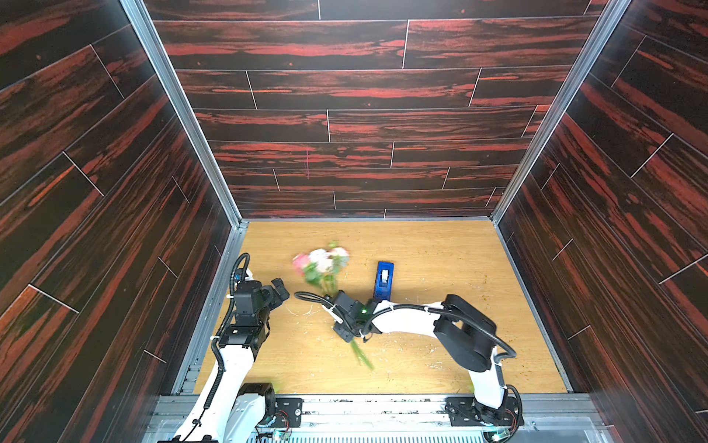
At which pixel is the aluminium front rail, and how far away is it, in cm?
(581, 418), 74.1 cm
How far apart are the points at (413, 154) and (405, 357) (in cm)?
70.1
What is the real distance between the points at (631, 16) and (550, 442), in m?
1.098
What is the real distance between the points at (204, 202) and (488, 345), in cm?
100.3
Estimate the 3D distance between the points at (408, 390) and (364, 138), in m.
0.814
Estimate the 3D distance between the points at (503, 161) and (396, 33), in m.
0.588
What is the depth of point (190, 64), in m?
0.771
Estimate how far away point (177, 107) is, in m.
0.839
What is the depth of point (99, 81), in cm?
59.2
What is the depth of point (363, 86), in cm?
80.3
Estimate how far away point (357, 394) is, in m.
0.794
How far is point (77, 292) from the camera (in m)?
0.546
